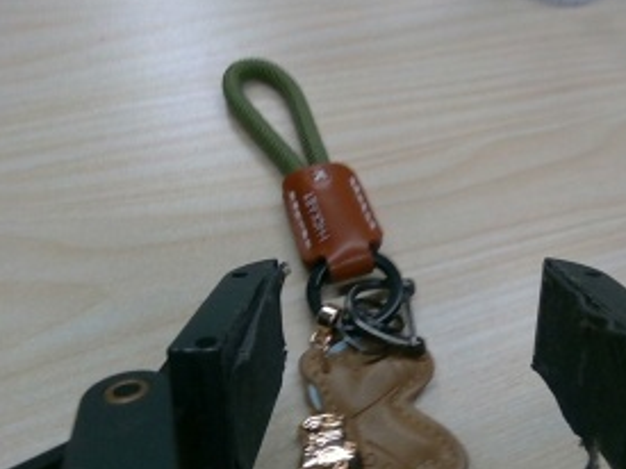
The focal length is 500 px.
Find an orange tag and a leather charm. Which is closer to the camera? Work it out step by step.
Orange tag: at (333, 219), depth ~ 14.6 cm
Leather charm: at (365, 388), depth ~ 12.4 cm
Depths: 12.4 < 14.6
Closer: leather charm
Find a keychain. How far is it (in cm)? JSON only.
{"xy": [379, 449], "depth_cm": 11.7}
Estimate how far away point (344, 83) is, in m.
0.20
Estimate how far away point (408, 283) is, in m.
0.14
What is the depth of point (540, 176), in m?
0.18
